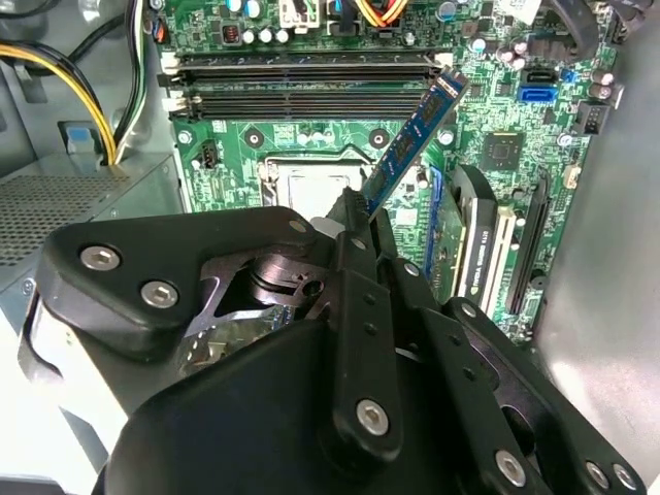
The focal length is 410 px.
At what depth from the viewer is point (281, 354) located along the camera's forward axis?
7.9cm

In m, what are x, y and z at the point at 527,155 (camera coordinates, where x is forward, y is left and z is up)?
(0.237, -0.116, 0.052)

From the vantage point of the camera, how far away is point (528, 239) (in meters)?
0.26

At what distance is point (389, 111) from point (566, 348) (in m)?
0.19

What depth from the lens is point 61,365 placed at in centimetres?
7.6

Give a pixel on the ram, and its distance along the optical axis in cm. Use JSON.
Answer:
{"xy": [413, 139], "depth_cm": 15.3}

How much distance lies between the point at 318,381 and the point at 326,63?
17.8 cm

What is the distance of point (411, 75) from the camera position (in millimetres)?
215

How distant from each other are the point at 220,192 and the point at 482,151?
0.17 metres

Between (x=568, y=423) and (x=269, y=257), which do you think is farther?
(x=269, y=257)

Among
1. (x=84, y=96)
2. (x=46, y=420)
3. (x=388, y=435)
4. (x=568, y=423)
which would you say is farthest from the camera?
(x=84, y=96)

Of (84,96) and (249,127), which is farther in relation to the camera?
(249,127)

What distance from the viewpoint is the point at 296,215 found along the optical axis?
0.12 meters

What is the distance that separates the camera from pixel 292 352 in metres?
0.08

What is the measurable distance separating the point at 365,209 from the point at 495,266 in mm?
144

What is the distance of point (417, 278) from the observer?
12.8 cm

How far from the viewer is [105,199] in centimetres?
20.8

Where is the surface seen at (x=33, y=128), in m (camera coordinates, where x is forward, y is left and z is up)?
(0.268, 0.196, 0.077)
